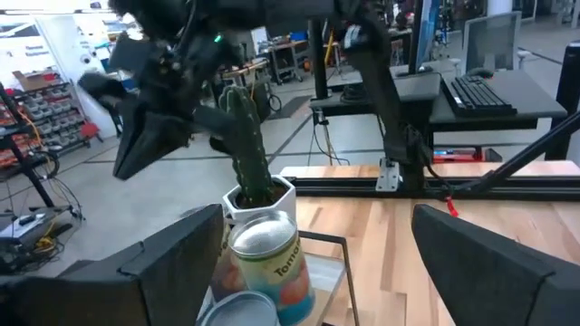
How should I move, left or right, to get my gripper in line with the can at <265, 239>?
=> My answer: left.
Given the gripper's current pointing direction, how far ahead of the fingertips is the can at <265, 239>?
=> The can at <265, 239> is 13.6 centimetres ahead.
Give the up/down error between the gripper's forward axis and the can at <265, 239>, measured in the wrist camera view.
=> Offset is 10.2 centimetres down.
